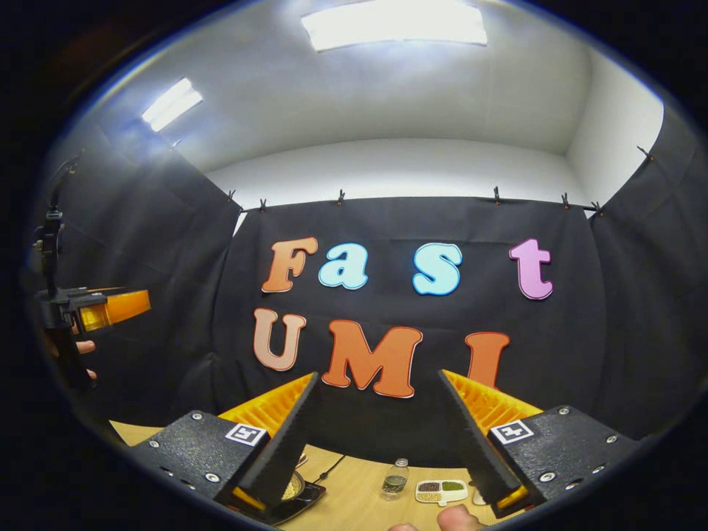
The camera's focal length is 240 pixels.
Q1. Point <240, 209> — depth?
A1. 56.4 inches

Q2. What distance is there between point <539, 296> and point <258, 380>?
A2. 48.3 inches

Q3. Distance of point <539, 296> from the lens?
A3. 26.2 inches

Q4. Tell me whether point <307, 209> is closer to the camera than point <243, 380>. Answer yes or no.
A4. No

